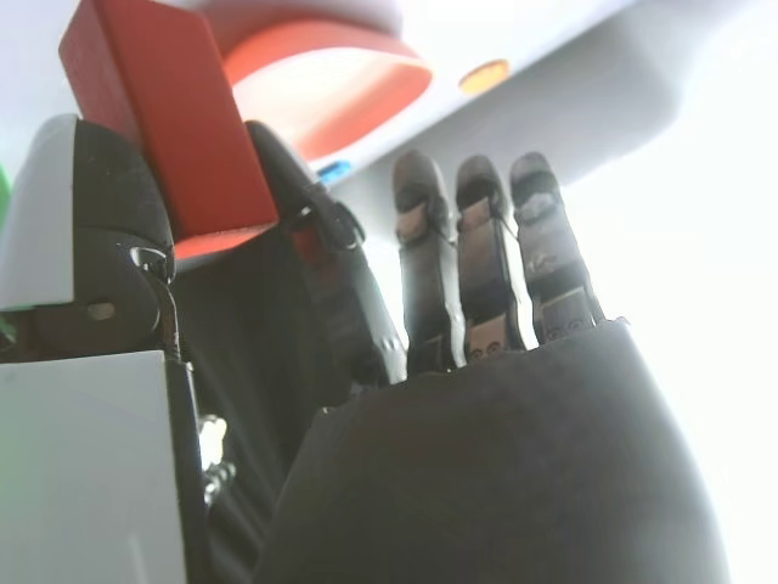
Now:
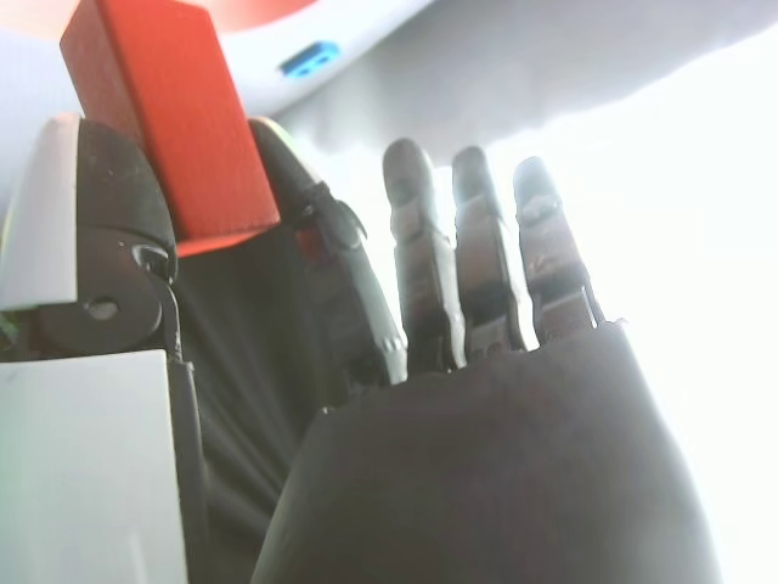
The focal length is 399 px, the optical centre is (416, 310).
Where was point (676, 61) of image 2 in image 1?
[590, 168]
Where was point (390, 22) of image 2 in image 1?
[388, 146]
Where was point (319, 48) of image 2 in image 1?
[337, 165]
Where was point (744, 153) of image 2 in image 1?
[648, 228]
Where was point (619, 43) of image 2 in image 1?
[549, 158]
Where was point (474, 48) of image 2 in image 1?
[449, 162]
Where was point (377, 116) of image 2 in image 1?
[377, 209]
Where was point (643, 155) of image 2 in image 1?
[578, 232]
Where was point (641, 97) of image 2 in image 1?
[570, 193]
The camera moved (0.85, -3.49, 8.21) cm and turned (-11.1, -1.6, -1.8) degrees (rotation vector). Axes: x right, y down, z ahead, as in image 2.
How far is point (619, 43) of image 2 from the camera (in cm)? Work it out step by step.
Match in image 1: (549, 158)
Lens distortion: small
Corrected for the turn = (549, 158) rotated by (11.1, 1.6, 1.8) degrees = (582, 64)
Parallax in x = 582 - 619 = -37 px
Pixels from centre = 582 - 416 = 166 px
Depth = (focal length × move right - pixels from centre × move ahead) / parallax = (399 × 0.85 - 166 × 8.21) / (-37) = (339.15 - 1362.86) / (-37) = -1023.71 / (-37) = 27.7 cm
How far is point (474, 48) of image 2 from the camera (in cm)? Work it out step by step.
Match in image 1: (449, 162)
Lens distortion: small
Corrected for the turn = (449, 162) rotated by (11.1, 1.6, 1.8) degrees = (471, 67)
Parallax in y = 67 - 48 = 19 px
Pixels from centre = 67 - 310 = -243 px
Depth = (focal length × move down - pixels from centre × move ahead) / parallax = (399 × (-3.49) - (-243) × 8.21) / 19 = (-1392.51 - (-1995.03)) / 19 = 602.52 / 19 = 31.7 cm
